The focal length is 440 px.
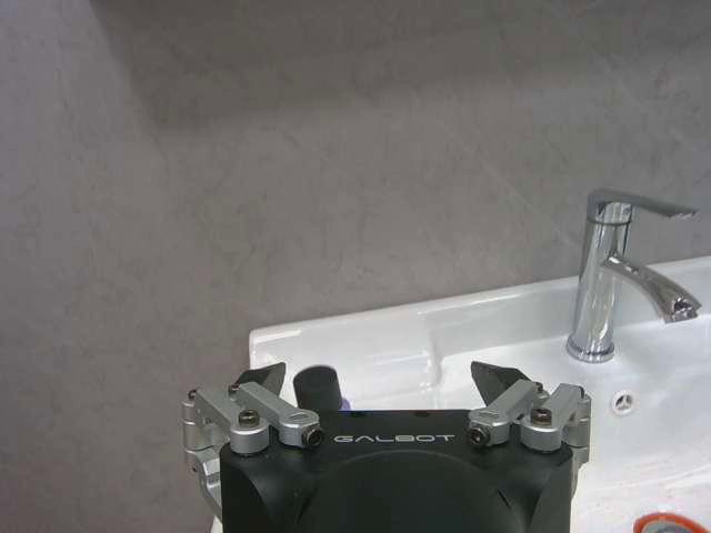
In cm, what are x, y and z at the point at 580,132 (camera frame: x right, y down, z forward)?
(25.3, -15.8, 48.9)

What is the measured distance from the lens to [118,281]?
49.7 cm

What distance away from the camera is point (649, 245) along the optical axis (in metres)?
0.548

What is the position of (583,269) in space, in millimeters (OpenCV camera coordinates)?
(243, -4, 464)

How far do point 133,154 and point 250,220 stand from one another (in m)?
0.135

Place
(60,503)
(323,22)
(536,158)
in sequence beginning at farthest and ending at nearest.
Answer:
(60,503), (536,158), (323,22)

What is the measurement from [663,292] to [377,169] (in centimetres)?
29.8

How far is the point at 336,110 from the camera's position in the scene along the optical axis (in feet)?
1.495

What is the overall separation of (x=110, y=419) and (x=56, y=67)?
41.6 cm

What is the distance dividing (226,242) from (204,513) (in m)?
0.423

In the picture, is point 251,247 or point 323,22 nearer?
point 323,22

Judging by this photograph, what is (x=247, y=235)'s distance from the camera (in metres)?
0.493

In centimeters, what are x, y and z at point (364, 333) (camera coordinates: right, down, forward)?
(1.0, 7.3, 52.2)

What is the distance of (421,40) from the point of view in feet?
1.444

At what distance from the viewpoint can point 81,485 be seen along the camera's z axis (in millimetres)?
597

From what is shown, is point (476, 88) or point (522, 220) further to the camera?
point (522, 220)

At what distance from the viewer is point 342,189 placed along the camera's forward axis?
48.5cm

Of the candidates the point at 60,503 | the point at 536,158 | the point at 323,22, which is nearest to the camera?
the point at 323,22

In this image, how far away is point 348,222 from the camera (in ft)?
1.635

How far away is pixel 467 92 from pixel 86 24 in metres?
0.379

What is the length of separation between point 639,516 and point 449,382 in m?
0.233

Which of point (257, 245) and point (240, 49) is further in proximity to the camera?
point (257, 245)

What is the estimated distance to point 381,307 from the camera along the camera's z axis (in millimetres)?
540
